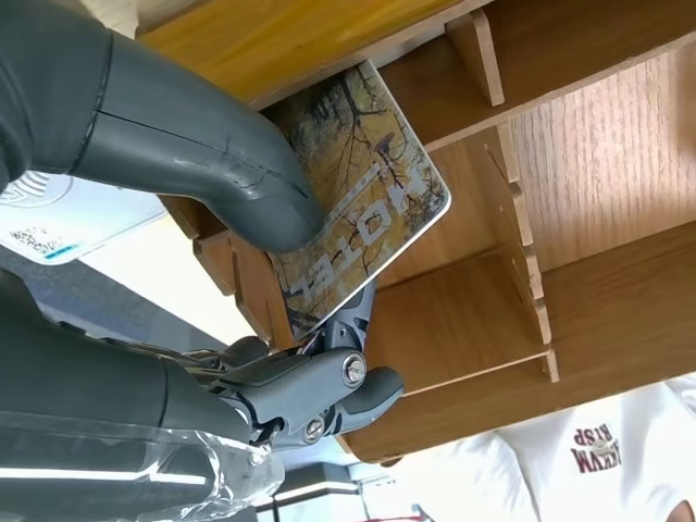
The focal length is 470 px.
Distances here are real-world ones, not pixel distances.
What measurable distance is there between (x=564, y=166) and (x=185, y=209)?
0.159 meters

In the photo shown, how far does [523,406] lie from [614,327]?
5.4 centimetres

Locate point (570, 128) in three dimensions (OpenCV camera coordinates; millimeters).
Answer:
(90, -54, 198)

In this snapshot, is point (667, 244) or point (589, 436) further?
point (589, 436)

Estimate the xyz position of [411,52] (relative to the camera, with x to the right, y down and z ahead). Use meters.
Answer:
(0.021, -0.071, 0.163)

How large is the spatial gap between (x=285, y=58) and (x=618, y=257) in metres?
0.188

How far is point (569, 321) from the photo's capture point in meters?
0.226

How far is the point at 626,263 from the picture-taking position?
0.232 metres

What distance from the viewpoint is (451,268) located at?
22.7 centimetres

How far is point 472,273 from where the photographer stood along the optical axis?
22.3 cm

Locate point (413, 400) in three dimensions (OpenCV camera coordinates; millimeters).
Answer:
(31, 67, 226)

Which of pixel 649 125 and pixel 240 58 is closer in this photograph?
pixel 240 58

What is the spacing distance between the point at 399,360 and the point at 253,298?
7.4 centimetres

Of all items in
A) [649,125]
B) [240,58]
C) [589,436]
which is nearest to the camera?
[240,58]

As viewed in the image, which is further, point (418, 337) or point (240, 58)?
point (418, 337)

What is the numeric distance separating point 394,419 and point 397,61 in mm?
156

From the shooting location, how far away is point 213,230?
153mm

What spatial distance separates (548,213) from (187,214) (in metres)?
0.160

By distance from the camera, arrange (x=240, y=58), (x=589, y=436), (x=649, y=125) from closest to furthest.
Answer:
(x=240, y=58) < (x=649, y=125) < (x=589, y=436)

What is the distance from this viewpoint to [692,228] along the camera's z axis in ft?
0.761

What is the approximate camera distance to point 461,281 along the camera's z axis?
0.222 metres

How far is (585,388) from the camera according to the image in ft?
0.688

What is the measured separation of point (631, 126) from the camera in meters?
0.201
